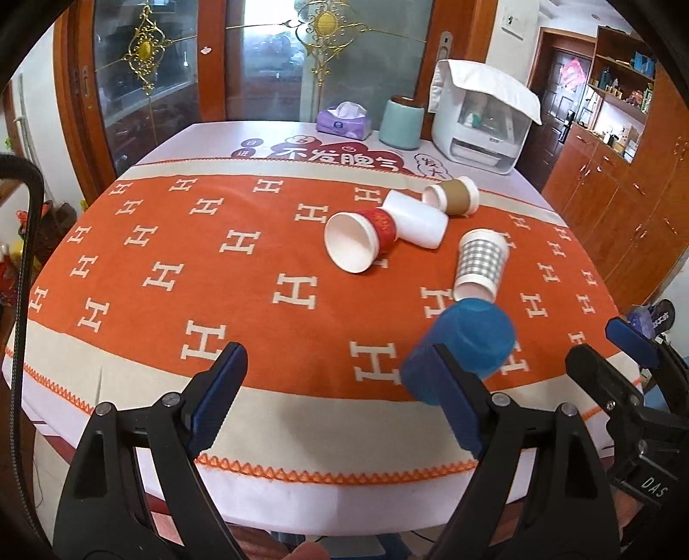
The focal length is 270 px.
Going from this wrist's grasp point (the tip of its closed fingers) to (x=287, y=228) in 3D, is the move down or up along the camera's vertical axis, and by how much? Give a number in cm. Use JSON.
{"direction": "up", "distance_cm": 9.8}

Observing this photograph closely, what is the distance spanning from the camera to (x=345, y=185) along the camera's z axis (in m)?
0.477

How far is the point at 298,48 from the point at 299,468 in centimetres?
94.5

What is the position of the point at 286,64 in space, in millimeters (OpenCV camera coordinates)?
(-164, -644, 630)

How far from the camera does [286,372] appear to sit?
0.778 ft

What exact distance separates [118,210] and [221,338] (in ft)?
1.239

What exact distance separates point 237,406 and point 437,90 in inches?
34.73

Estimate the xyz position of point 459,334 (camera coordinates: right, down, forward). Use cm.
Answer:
(8.4, 4.4, 16.8)

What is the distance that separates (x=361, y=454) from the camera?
0.191 m

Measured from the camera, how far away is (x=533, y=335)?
29.3cm

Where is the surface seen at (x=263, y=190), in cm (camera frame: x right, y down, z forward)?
(-13.2, -14.3, 44.0)

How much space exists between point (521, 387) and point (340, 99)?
0.887m

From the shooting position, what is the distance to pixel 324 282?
1.042ft

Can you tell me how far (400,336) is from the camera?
279 mm

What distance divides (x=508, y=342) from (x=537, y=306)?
0.827 ft

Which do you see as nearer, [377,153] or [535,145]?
[377,153]

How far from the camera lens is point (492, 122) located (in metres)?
0.570

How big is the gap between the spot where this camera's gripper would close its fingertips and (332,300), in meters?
0.171

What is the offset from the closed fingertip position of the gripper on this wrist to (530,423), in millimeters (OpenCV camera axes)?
(64, 15, -72)

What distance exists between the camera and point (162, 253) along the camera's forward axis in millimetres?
315

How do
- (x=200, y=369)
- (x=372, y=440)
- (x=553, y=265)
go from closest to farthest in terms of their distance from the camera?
(x=372, y=440) < (x=200, y=369) < (x=553, y=265)

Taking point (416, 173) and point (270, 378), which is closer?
point (270, 378)

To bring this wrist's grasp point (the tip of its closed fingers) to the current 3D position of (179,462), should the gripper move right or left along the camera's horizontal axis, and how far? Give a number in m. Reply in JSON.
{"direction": "left", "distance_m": 0.042}

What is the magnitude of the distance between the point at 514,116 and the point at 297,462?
2.876 feet

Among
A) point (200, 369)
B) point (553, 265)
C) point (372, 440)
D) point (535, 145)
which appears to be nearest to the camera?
point (372, 440)

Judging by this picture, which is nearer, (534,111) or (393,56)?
(534,111)

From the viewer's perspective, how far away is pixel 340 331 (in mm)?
276
